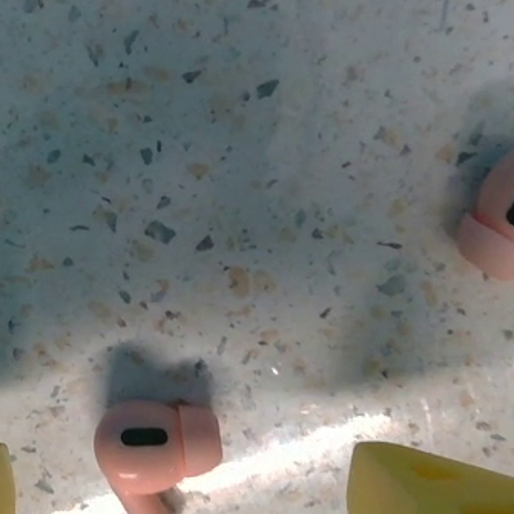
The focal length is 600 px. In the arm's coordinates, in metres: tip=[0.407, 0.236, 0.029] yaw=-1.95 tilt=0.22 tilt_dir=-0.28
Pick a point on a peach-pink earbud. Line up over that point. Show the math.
Peach-pink earbud: pixel (149, 444)
Spot straight below the gripper: (180, 457)
Error right in the picture ≈ -0.004 m
Error up in the picture ≈ 0.003 m
Picture right, in the arm's axes = (cos(yaw), sin(yaw)) = (cos(-1.95), sin(-1.95)) = (-0.370, -0.929)
Picture up, in the arm's axes = (-sin(yaw), cos(yaw)) = (0.929, -0.370)
Move = error right × picture right + error up × picture up = -0.004 × (-0.370, -0.929) + 0.003 × (0.929, -0.370) = (0.004, 0.003) m
Goal = tip + move = (0.407, 0.236) + (0.004, 0.003) = (0.411, 0.239) m
Length of the move = √(0.004² + 0.003²) = 0.005 m
Lined up to begin with (within 0.02 m)? 0.005 < 0.02, so yes
